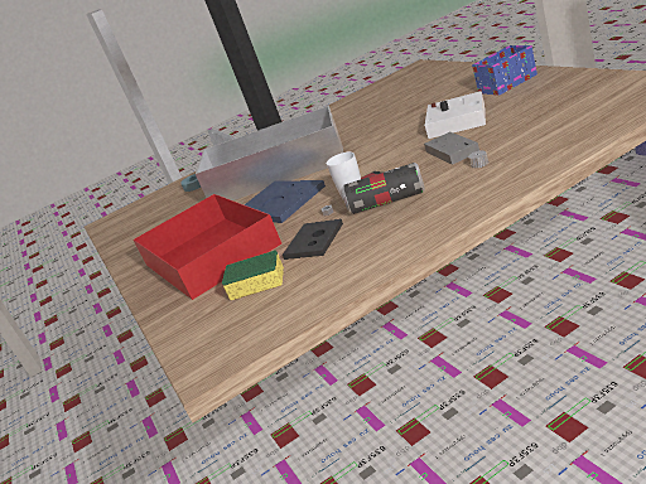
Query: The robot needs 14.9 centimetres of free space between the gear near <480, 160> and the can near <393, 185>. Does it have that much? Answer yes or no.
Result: no
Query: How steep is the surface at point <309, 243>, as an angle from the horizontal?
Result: 3 degrees
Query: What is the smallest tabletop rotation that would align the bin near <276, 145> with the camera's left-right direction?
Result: 3 degrees
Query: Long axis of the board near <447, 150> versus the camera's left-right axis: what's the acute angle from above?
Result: 71 degrees
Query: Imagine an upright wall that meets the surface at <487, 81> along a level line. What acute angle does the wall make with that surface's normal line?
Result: 90 degrees
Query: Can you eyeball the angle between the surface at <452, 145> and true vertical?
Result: 89 degrees
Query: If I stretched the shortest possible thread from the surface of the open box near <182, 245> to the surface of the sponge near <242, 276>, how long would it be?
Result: 2.9 centimetres
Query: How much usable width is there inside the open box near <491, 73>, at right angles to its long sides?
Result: 6.1 centimetres
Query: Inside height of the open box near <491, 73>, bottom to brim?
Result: 6.3 centimetres
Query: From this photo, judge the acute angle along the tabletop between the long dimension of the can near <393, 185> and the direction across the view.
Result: 0 degrees
